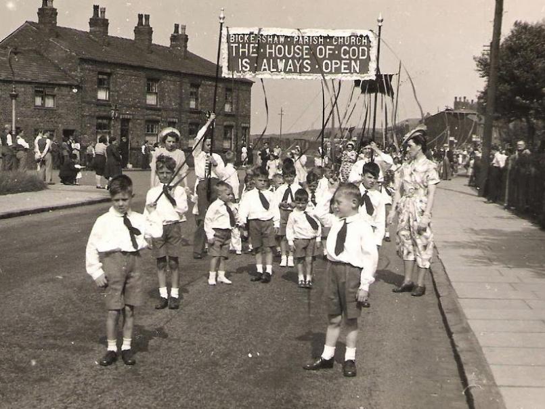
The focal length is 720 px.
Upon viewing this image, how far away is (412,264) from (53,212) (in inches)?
418

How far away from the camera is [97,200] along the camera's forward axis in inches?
787

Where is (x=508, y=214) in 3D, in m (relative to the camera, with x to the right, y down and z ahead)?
(6.07, 0.25, 18.68)

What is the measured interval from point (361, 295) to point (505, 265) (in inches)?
215

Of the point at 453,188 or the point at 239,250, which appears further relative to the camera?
the point at 453,188

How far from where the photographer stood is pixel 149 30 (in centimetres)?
5128

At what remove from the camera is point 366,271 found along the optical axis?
18.2ft

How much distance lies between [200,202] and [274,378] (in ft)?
22.0

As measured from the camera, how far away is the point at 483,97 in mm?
37884

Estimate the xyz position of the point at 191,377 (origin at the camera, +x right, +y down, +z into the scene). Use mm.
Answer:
(-592, 1261, 5254)

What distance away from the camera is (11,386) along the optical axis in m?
4.93

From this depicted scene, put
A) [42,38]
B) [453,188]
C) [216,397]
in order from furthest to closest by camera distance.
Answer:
[42,38], [453,188], [216,397]

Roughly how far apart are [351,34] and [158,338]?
6700 millimetres

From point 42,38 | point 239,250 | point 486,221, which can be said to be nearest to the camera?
point 239,250

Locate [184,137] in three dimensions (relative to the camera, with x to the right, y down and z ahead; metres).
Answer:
(-6.30, -4.82, 51.60)

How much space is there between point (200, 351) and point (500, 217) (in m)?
13.6

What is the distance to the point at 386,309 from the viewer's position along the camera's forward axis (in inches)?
310

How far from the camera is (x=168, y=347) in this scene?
603cm

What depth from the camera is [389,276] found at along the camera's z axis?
9.88m

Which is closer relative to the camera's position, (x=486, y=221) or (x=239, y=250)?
(x=239, y=250)

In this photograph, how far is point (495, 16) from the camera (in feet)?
79.6

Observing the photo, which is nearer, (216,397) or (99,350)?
(216,397)

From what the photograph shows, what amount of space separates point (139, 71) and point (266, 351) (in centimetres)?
4393
